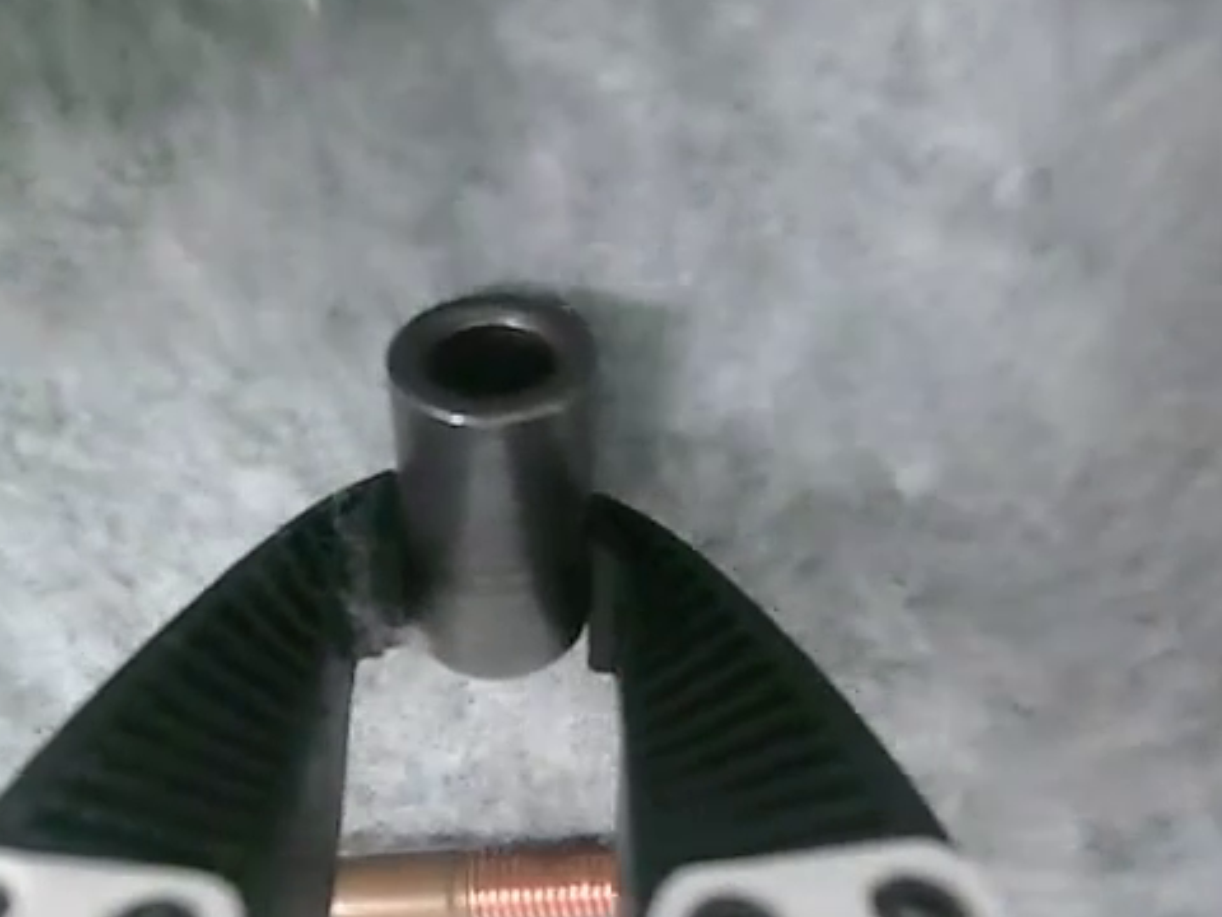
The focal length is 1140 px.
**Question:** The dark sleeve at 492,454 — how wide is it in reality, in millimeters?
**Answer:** Maybe 18 millimeters.

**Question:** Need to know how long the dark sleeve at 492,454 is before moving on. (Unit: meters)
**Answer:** I'd guess 0.039 meters.

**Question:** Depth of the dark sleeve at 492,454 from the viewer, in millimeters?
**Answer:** I'd estimate 96 millimeters.

